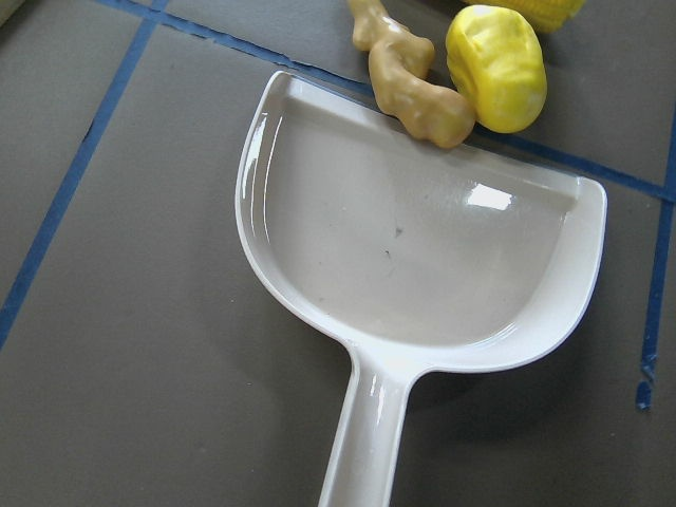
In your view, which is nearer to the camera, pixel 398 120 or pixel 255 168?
pixel 255 168

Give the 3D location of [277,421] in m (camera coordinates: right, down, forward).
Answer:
(-0.037, 0.099, 0.294)

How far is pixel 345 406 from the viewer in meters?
0.241

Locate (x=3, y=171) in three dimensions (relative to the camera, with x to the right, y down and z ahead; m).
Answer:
(-0.211, -0.053, 0.308)

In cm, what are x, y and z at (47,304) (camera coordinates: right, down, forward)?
(-17.5, 2.9, 29.4)

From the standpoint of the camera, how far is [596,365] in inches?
12.70

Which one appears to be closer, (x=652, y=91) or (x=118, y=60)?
(x=118, y=60)

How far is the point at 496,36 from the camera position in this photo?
315mm

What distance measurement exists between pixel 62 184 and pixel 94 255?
0.051m

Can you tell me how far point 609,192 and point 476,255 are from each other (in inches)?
4.52

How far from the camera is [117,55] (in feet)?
1.094

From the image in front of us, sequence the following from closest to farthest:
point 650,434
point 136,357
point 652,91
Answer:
1. point 136,357
2. point 650,434
3. point 652,91

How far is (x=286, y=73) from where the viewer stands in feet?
1.070

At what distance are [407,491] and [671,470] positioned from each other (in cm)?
17.3

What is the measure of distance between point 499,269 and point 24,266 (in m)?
0.299

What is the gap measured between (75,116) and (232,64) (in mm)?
109

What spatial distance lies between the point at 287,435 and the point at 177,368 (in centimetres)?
7.7

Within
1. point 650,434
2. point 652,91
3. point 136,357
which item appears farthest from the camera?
point 652,91

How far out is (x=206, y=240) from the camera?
313mm

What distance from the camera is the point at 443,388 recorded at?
1.011ft

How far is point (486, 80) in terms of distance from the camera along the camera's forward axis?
1.025 ft

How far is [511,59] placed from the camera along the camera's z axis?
31.1cm

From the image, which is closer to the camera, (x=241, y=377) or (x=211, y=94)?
(x=241, y=377)
